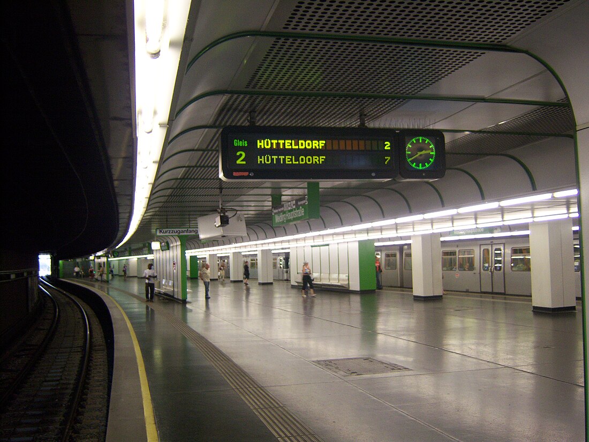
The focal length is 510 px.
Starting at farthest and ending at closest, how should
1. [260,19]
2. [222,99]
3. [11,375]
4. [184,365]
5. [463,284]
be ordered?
1. [463,284]
2. [11,375]
3. [184,365]
4. [222,99]
5. [260,19]

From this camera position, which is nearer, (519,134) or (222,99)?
(222,99)

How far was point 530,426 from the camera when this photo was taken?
16.2ft

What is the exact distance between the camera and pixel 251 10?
3945mm

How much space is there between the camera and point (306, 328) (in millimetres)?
12234

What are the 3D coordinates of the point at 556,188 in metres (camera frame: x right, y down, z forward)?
(4.58, -0.56, 8.98)

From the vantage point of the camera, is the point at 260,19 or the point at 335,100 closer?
the point at 260,19

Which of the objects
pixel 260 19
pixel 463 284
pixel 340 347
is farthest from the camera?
pixel 463 284

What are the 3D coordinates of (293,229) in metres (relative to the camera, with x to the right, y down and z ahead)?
(-0.06, 0.40, 23.66)

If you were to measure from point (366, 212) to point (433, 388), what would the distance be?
1119cm

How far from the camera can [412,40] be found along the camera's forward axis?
443cm

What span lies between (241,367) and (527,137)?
6.29 meters

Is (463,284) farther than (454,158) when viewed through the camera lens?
Yes

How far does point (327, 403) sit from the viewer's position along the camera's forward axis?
5.76 meters

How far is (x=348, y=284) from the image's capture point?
955 inches

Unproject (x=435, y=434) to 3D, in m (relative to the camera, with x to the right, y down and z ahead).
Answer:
(1.29, 1.95, 4.69)

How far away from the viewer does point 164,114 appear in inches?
187

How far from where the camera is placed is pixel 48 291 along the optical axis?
4734 cm

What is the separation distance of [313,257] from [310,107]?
71.7 feet

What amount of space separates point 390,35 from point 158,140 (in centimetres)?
276

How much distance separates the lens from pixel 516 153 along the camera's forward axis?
10.1 meters

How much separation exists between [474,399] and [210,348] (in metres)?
5.10

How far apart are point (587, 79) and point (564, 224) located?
1188 centimetres
